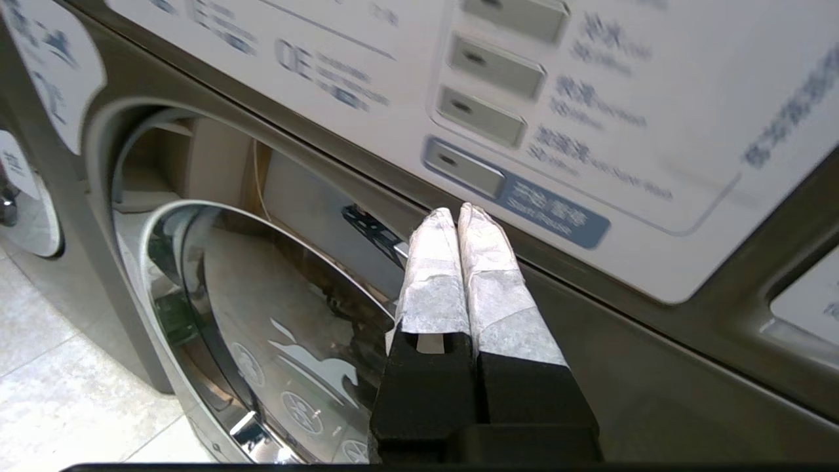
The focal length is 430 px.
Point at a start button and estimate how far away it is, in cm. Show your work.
Location: (463, 174)
Endpoints: (426, 151), (501, 189)
Size in the image = √((501 - 426)² + (189 - 151)²) = 84 px
True size ≈ 3.0 cm
Depth = focal length × true size / size in the image = 430 × 3.0 / 84 = 15.4 cm
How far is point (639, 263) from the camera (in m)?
0.134
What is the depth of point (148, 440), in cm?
87.4
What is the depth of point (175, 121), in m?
0.257
